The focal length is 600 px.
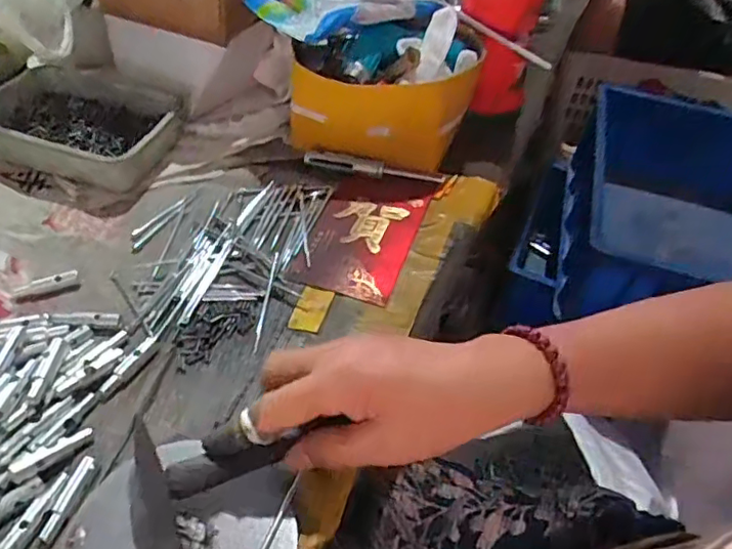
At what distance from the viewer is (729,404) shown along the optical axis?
40.1 cm

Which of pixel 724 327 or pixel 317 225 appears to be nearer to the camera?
pixel 724 327

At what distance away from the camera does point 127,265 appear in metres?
0.484

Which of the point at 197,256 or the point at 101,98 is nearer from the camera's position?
the point at 197,256

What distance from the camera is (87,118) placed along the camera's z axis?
2.022 ft

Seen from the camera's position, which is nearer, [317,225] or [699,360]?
[699,360]

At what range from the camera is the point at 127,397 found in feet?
1.320

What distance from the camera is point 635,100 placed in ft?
3.535

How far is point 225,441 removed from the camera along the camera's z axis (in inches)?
13.03

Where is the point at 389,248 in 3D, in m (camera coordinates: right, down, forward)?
(0.020, -0.023, 0.518)

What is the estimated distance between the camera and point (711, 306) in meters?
0.396

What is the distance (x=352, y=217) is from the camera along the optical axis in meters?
0.544

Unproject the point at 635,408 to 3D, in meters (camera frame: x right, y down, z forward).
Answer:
(0.173, 0.086, 0.394)

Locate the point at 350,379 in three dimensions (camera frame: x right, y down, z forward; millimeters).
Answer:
(-9, 57, 323)

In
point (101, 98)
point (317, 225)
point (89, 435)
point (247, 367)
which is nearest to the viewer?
point (89, 435)

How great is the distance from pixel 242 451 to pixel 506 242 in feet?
3.389

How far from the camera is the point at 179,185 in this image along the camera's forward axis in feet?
1.867

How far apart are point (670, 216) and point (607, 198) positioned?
106 millimetres

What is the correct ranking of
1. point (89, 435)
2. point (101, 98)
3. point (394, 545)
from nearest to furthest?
point (89, 435), point (394, 545), point (101, 98)

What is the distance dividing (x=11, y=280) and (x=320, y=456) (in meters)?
0.310

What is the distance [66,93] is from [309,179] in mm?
286

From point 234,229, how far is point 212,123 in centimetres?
17.9

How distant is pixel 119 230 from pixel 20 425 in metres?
0.204
